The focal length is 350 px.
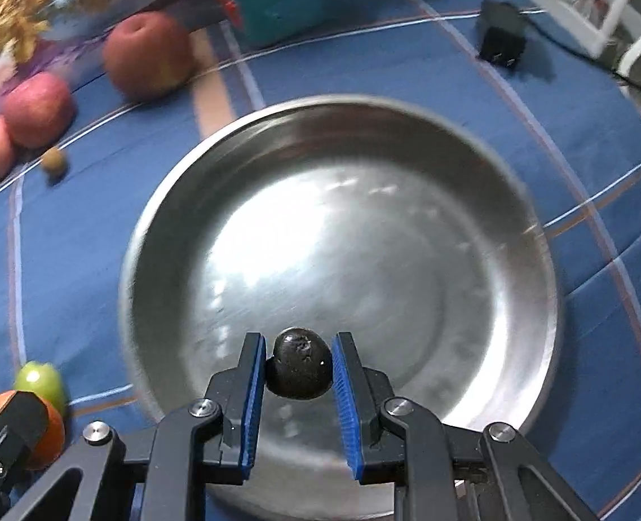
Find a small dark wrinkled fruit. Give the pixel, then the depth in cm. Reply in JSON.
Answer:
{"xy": [300, 363], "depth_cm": 11.8}

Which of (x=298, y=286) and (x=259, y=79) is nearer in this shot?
(x=298, y=286)

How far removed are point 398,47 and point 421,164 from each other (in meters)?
0.132

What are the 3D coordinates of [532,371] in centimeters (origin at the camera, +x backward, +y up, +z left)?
(-14.5, -5.6, -10.8)

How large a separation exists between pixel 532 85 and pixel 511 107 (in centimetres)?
4.9

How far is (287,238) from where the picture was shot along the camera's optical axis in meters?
0.199

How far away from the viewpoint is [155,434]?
0.066 meters

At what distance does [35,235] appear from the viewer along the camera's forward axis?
0.688ft

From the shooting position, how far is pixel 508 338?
0.168 m

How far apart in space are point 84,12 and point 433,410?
421mm

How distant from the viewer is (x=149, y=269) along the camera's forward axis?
17.0 centimetres

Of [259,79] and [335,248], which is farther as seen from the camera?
[259,79]

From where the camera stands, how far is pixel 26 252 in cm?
20.5

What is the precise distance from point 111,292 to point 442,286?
201mm

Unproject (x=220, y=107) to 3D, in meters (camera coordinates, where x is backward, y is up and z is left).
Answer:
(-0.230, 0.113, 0.072)

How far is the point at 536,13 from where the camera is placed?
0.908 feet

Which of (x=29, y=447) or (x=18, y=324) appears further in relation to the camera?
(x=18, y=324)

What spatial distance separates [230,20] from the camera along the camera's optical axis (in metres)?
0.254
